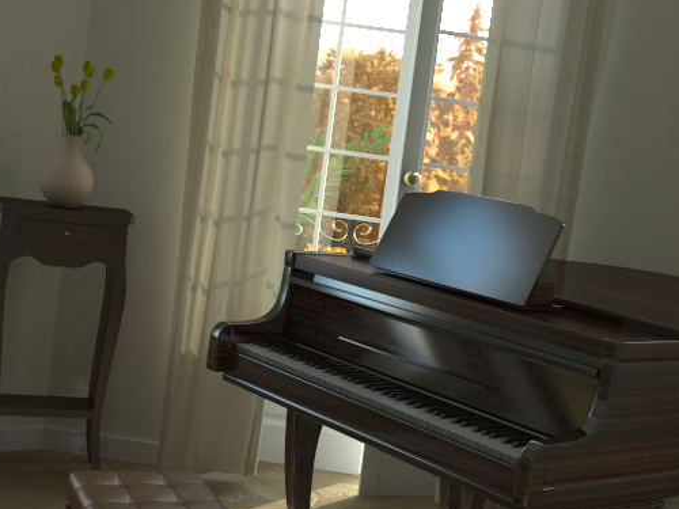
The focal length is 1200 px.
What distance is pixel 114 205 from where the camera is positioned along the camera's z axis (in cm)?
543

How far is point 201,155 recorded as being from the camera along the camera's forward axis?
522cm

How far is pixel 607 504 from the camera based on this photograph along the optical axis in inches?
118

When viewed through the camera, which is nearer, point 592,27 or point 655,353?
point 655,353

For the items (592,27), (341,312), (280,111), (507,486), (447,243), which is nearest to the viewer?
(507,486)

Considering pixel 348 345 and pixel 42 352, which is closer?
pixel 348 345

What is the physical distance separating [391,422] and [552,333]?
1.69ft

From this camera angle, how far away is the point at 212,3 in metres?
5.12

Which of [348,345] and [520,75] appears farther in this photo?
[520,75]

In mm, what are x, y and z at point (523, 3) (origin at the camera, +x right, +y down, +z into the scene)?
(753, -1031, 4875)

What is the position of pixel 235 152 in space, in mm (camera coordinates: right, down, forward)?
(-430, -428, 5124)

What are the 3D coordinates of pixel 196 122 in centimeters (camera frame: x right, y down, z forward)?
(-60, -56, 517)

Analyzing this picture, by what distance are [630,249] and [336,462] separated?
5.61ft

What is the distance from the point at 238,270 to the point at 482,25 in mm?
1503

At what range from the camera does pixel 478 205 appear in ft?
11.8

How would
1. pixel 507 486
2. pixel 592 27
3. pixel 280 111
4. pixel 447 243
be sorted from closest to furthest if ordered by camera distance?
1. pixel 507 486
2. pixel 447 243
3. pixel 592 27
4. pixel 280 111

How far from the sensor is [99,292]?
547cm

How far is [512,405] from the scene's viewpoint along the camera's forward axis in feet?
10.5

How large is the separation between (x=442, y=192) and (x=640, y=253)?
1.65 meters

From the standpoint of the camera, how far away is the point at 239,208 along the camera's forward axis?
517 centimetres

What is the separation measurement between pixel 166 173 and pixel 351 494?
1.63 metres

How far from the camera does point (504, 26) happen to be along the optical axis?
191 inches

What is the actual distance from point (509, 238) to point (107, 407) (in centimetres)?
267
